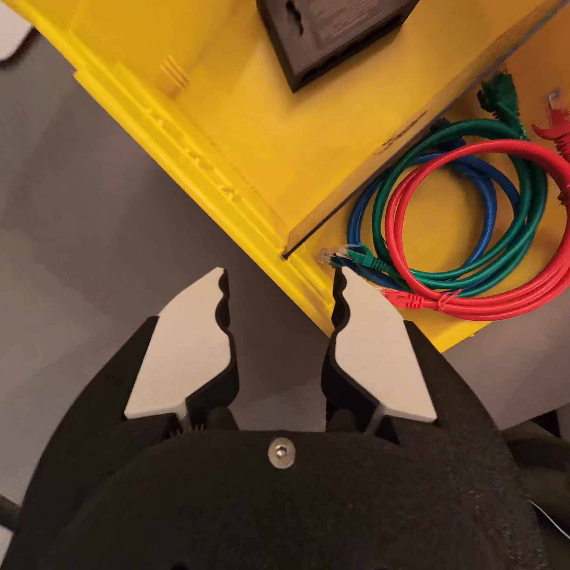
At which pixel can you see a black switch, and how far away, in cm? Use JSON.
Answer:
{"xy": [333, 33], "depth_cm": 14.5}

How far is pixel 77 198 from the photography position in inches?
8.15

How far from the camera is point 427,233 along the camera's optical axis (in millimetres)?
209

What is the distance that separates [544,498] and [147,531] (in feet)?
1.761

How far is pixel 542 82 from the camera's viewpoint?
5.98 inches

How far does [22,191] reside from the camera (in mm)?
206

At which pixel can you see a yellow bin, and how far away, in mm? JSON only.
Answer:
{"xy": [191, 147], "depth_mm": 131}

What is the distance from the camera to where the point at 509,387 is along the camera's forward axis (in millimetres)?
262

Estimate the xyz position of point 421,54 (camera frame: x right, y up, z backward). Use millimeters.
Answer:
(95, 161, -167)

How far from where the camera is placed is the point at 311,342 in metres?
0.251

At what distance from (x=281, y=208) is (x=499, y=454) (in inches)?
7.47

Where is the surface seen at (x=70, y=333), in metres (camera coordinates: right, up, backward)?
(-0.228, -0.052, -0.255)

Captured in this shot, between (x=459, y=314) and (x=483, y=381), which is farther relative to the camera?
(x=483, y=381)

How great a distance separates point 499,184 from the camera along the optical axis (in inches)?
6.87

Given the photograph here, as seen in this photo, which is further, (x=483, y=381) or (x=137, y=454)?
(x=483, y=381)

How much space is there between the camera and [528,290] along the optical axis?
165mm

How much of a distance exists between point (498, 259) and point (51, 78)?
0.356m

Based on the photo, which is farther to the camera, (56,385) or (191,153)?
(56,385)

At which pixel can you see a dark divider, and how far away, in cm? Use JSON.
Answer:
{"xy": [399, 146], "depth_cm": 12.6}

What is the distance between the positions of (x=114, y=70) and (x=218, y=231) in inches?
4.53
